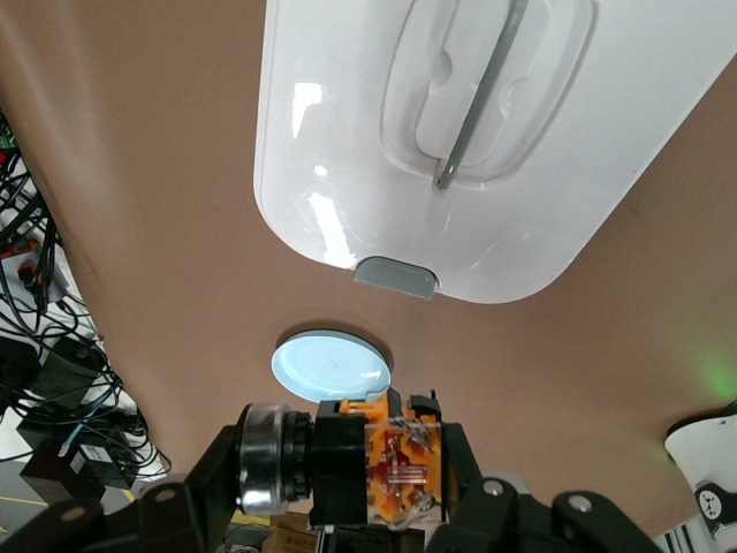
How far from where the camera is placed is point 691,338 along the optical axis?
57.7 centimetres

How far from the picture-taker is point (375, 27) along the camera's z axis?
0.761ft

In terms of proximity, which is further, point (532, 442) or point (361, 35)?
point (532, 442)

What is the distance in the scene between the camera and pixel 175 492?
111 mm

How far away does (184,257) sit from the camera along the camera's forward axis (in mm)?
576

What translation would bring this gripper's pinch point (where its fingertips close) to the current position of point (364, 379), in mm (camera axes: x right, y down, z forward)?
(0, 100, 541)

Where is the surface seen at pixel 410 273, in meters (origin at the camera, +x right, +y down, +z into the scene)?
(0.030, -0.004, 0.338)

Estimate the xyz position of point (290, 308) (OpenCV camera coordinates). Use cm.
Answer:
(-11.2, 4.2, 62.1)

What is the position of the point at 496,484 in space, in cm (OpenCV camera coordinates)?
(3.1, 5.1, 11.1)

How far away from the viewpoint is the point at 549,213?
29.4 cm

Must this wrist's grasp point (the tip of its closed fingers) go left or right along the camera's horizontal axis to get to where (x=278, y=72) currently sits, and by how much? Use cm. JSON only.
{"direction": "left", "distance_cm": 4.2}

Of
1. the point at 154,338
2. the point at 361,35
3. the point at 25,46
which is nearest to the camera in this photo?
the point at 361,35

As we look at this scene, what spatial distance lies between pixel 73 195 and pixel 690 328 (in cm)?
78.3

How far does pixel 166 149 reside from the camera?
468mm

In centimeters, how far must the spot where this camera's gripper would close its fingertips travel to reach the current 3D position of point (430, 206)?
18.0

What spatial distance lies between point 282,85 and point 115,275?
0.485 meters

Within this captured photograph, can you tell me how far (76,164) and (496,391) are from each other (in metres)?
0.645

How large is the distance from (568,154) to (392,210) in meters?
0.114

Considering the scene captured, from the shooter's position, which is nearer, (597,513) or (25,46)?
(597,513)

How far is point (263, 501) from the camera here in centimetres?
13.7

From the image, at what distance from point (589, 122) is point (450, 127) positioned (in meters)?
0.078

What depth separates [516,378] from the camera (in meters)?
0.675

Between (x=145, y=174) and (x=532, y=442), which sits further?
(x=532, y=442)

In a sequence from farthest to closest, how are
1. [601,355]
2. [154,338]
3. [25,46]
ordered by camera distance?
[154,338], [601,355], [25,46]

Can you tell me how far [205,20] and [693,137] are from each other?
449 millimetres

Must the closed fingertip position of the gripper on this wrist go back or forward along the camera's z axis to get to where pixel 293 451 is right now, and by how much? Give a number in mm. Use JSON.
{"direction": "back", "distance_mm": 24}

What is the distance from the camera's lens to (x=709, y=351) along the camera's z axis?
591mm
